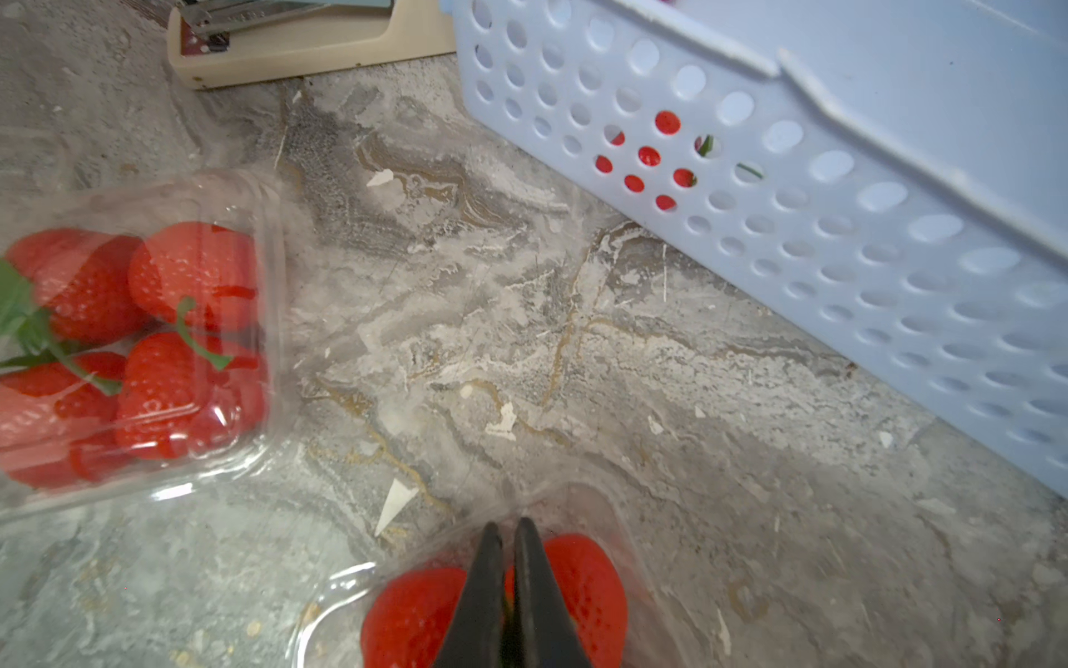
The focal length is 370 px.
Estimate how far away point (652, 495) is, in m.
0.145
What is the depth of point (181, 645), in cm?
12.6
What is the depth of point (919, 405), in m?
0.159
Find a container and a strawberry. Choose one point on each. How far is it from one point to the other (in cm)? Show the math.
Container: at (176, 427), depth ≈ 10.9 cm
Strawberry: at (194, 260), depth ≈ 12.2 cm
Gap in the image plane ≈ 4.8 cm
Depth gap = 12.2 - 10.9 = 1.3 cm
Straight-line distance = √(gap in the image plane² + depth gap²) = √(4.8² + 1.3²) = 5.0 cm
